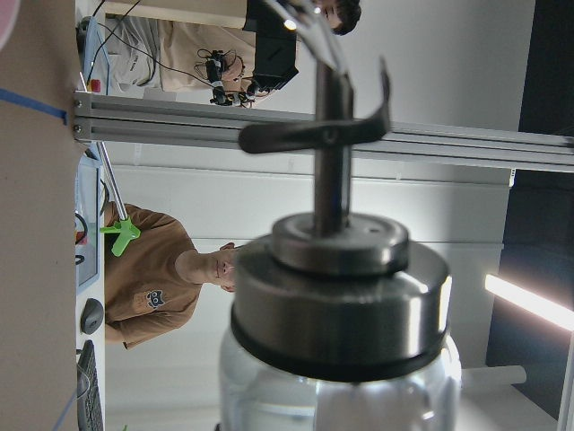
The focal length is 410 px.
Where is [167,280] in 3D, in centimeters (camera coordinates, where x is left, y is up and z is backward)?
(47.1, -25.9, -161.8)

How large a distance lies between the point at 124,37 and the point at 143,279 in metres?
0.872

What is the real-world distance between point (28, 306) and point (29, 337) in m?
0.033

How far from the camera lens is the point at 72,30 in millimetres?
547

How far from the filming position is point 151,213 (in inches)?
66.17

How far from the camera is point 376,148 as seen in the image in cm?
64.7

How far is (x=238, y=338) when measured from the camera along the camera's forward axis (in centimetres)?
23.6

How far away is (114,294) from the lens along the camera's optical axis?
155.3cm

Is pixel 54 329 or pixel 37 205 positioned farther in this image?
pixel 54 329

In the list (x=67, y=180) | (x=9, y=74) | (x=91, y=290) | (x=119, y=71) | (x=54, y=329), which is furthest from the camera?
(x=119, y=71)

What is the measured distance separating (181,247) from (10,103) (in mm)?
1324

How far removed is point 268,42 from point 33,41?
2.864 ft

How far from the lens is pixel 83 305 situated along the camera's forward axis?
3.423 ft

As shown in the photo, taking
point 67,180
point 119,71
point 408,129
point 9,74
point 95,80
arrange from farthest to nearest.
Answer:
point 119,71 → point 95,80 → point 408,129 → point 67,180 → point 9,74

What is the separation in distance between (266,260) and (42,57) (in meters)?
0.385

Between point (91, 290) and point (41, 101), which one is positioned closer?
point (41, 101)

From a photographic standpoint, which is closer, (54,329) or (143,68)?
(54,329)

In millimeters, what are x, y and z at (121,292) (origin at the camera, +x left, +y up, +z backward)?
(626, -294, -1559)

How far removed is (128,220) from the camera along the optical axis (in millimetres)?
1116

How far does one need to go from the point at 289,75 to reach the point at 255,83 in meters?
0.105

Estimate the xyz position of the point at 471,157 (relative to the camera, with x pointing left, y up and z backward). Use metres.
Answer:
(-0.305, 0.094, -0.692)

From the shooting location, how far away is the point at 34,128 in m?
0.437

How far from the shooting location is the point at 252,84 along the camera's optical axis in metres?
1.258
